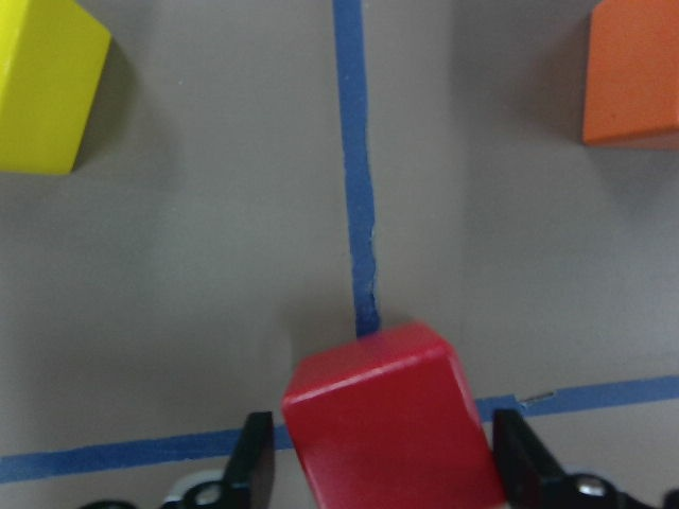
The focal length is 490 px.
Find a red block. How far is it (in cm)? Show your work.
Location: (385, 428)
Edges: (302, 464), (476, 407)
Size in pixels = √((476 − 302)² + (464 − 407)²) = 183 px
Real size ≈ 4.9 cm
Distance from the camera = focal length × real size / size in pixels = 490 × 4.9 / 183 = 13.1 cm
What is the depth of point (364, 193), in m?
0.175
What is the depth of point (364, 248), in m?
0.177
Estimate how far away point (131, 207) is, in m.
0.168
